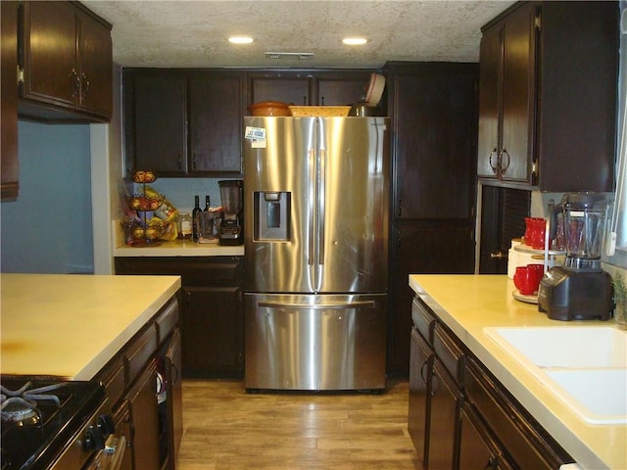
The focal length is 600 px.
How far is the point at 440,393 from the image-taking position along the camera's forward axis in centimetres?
233

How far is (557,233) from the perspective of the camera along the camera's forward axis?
2375 millimetres

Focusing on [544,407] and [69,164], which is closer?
[544,407]

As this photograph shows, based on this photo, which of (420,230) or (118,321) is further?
(420,230)

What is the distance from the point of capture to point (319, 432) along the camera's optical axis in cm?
326

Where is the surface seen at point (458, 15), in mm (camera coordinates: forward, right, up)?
(2705, 649, 988)

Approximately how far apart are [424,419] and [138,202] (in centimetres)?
239

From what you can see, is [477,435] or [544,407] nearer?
[544,407]

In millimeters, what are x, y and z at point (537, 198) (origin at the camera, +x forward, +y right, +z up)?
(2932, 1089, 179)

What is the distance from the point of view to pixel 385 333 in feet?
12.4

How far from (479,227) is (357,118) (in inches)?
43.7

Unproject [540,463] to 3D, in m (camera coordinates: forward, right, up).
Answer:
(1.35, 0.51, -0.51)

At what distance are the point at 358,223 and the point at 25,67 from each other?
207 cm

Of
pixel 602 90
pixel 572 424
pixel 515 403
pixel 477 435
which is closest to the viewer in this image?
pixel 572 424

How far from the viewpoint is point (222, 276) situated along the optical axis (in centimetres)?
386

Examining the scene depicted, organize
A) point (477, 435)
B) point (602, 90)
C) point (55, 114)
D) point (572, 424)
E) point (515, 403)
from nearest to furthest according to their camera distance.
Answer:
point (572, 424) → point (515, 403) → point (477, 435) → point (602, 90) → point (55, 114)

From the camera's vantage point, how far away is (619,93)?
2213 mm

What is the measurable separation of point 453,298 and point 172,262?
2.04 meters

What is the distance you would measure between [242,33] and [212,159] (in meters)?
1.17

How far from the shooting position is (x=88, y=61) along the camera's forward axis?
104 inches

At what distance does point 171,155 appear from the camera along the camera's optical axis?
160 inches

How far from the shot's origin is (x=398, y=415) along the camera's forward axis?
3482 mm

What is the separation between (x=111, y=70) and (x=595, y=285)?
2333mm
